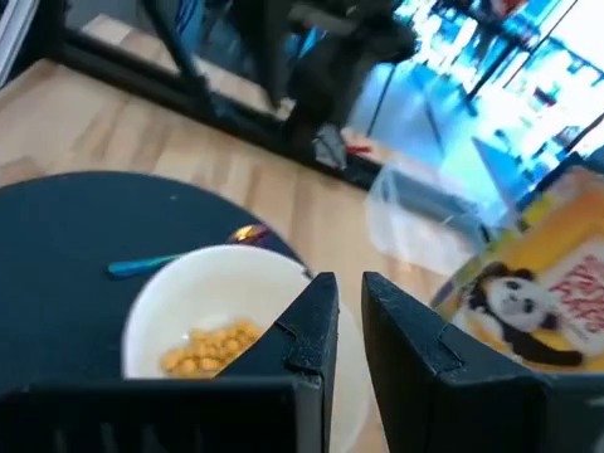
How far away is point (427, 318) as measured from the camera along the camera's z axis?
76mm

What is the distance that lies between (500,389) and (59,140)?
20.97 inches

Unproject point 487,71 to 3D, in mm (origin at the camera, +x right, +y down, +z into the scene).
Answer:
(2040, -1707, 4394)

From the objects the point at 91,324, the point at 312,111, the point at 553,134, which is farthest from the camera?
the point at 553,134

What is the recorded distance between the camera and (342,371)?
0.34 metres

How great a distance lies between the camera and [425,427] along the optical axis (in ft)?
0.20

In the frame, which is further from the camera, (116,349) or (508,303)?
(508,303)

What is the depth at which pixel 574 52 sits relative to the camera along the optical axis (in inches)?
160.82

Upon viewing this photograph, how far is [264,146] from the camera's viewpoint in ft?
2.07

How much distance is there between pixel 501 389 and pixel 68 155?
51.3 cm

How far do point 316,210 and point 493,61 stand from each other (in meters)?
4.62

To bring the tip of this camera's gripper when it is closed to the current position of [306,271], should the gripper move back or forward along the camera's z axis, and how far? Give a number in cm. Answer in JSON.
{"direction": "forward", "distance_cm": 26.4}

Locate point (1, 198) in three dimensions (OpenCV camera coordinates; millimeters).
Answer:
(-278, -26, 390)

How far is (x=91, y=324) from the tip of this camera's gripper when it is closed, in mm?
313

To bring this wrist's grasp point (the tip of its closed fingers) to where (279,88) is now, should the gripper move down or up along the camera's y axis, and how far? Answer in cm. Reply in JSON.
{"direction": "up", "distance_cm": 10.8}

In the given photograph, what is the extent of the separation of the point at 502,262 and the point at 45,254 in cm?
43.8

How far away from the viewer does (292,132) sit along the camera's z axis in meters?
0.64

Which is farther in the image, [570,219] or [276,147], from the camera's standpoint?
[276,147]

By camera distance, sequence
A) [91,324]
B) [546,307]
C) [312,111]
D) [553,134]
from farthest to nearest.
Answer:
1. [553,134]
2. [312,111]
3. [546,307]
4. [91,324]

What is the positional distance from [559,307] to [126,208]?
45.4 centimetres

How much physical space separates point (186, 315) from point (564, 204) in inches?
13.72

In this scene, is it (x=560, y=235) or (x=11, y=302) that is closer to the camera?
(x=11, y=302)

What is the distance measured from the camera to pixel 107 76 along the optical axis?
0.57 meters

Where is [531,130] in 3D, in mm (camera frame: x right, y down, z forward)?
(2484, -1041, 4305)

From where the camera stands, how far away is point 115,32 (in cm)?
66.2

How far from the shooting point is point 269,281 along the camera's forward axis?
37.2 centimetres

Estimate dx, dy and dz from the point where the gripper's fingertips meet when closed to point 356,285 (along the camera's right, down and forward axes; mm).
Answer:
(55, 57, 416)
